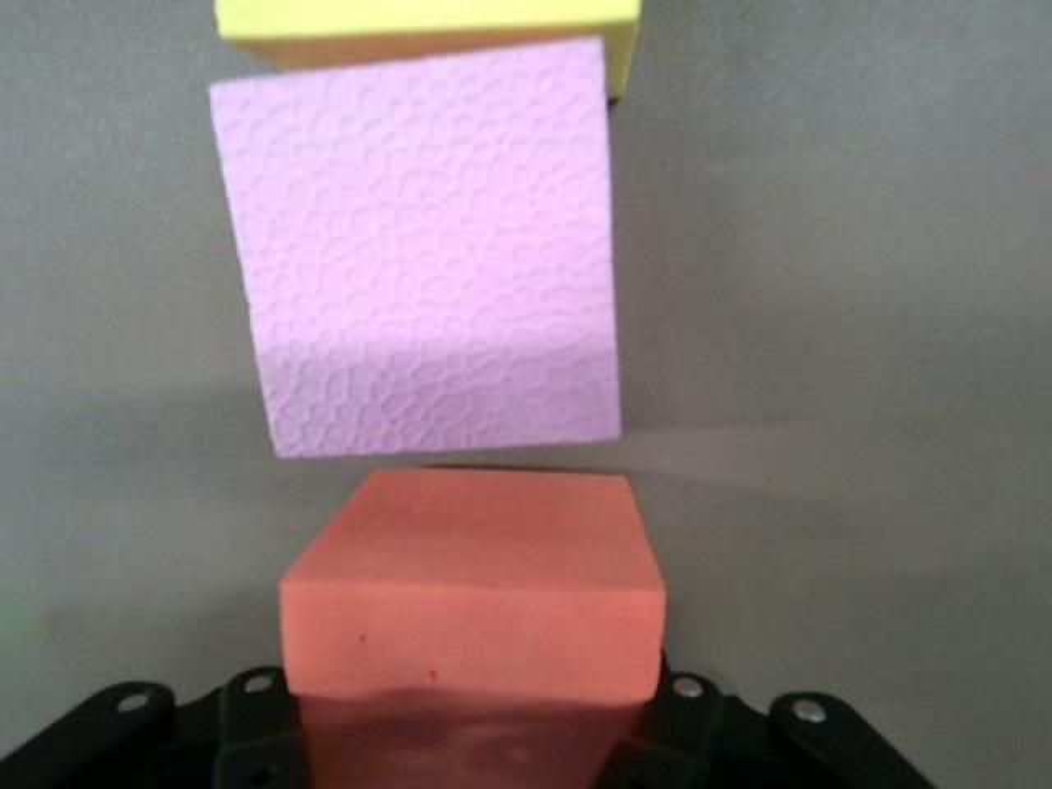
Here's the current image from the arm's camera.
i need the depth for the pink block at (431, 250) Approx. 9.9 cm
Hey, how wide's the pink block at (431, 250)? Approx. 5.8 cm
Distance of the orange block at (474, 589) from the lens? Approx. 10.4 cm
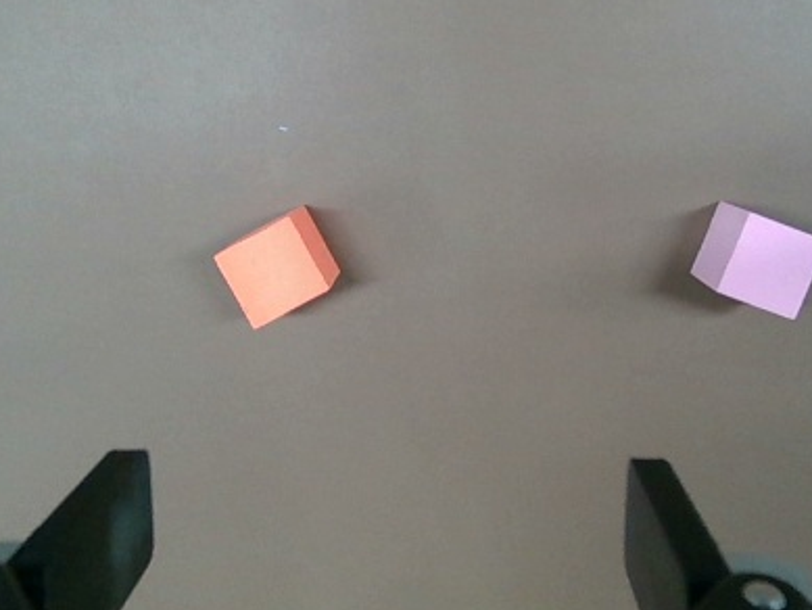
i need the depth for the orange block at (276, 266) Approx. 57.0 cm
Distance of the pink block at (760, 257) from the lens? Approx. 56.0 cm
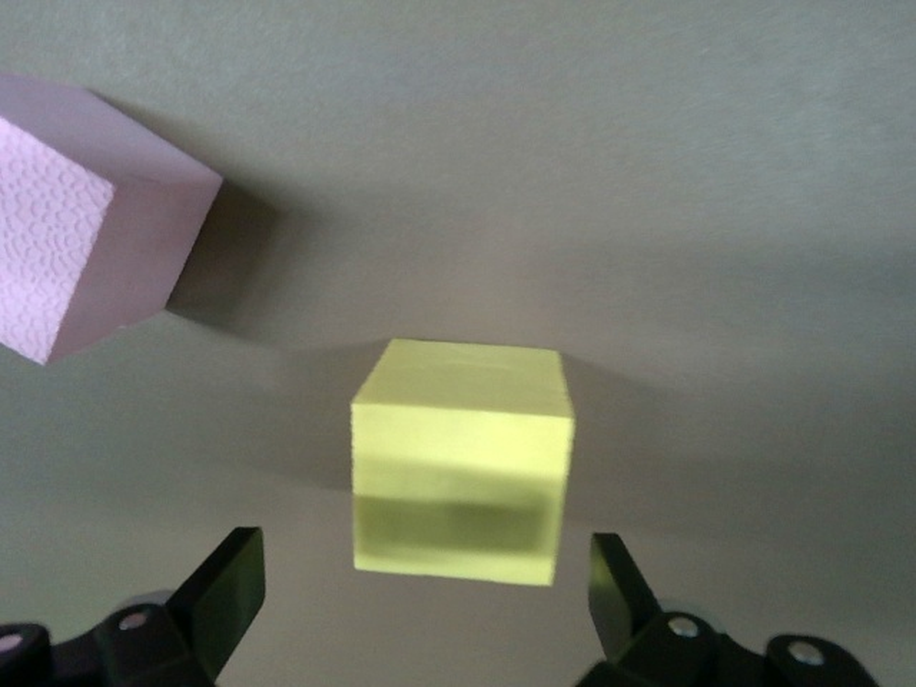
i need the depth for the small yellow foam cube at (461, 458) Approx. 15.6 cm
